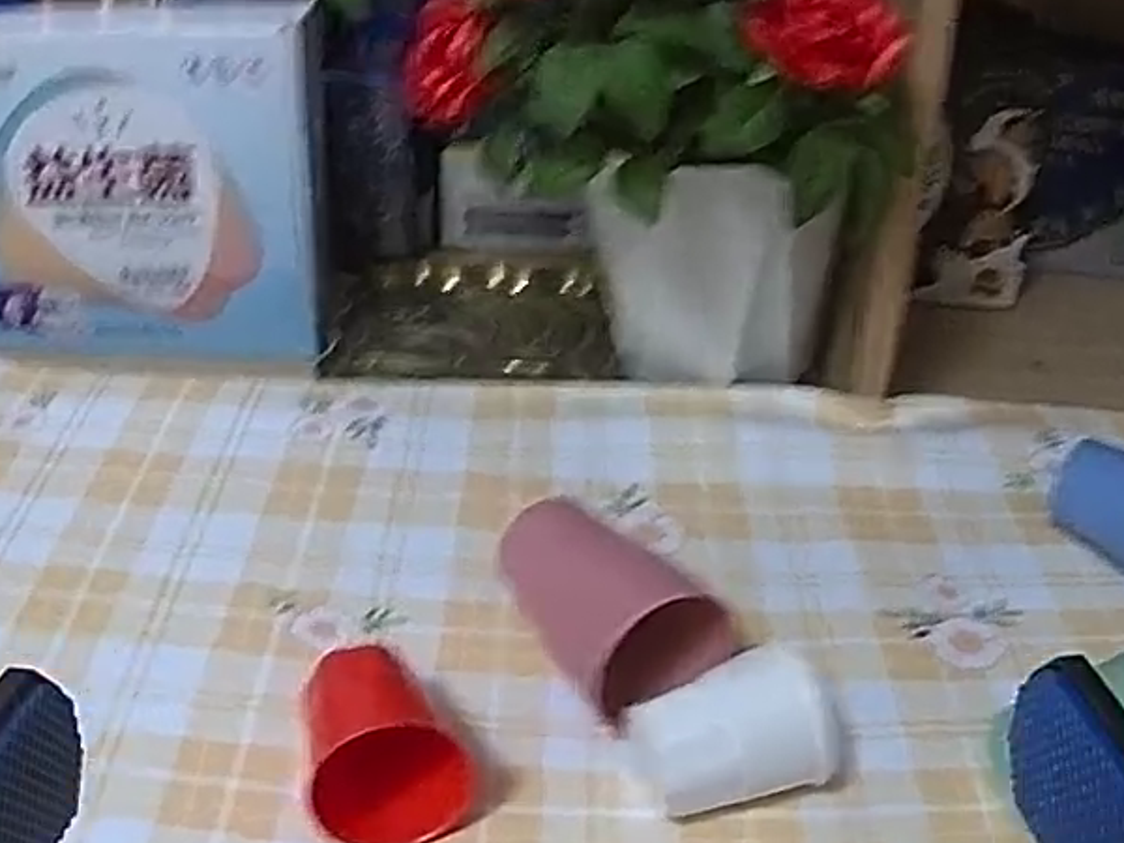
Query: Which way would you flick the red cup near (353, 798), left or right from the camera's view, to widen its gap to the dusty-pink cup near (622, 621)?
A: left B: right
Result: A
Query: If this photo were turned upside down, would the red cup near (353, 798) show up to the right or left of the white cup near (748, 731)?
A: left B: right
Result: B
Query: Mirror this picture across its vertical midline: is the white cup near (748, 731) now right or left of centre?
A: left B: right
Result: A
